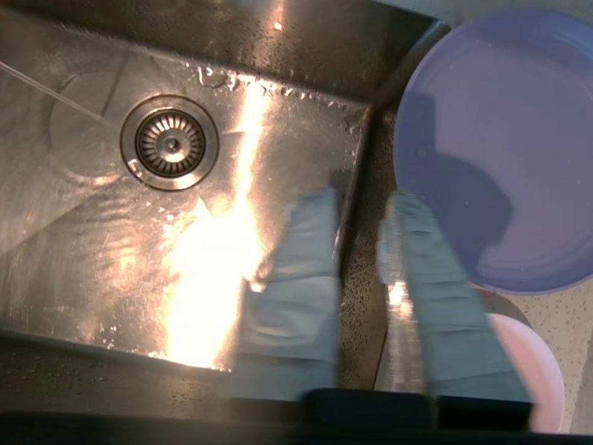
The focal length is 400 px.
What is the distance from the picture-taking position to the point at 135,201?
479 millimetres

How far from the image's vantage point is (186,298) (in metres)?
0.48

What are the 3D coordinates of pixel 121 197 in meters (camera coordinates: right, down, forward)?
(-0.204, -0.029, 0.478)

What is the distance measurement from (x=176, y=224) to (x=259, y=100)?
0.18 m

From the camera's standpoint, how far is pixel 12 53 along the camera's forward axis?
472 millimetres

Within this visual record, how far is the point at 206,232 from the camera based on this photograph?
481 millimetres

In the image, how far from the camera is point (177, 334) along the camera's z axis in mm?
477

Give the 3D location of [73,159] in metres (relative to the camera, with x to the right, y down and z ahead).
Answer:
(-0.255, -0.073, 0.472)

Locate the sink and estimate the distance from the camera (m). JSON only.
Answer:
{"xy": [79, 247], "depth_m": 0.473}

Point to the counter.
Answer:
(567,309)

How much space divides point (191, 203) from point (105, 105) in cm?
15.0

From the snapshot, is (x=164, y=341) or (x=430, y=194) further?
(x=164, y=341)

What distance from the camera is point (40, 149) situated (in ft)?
1.54

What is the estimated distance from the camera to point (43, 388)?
1.386 feet

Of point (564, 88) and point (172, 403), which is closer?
point (564, 88)

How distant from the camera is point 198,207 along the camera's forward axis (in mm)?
482

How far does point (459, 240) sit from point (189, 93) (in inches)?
14.31

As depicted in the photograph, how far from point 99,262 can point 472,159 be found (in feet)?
1.36
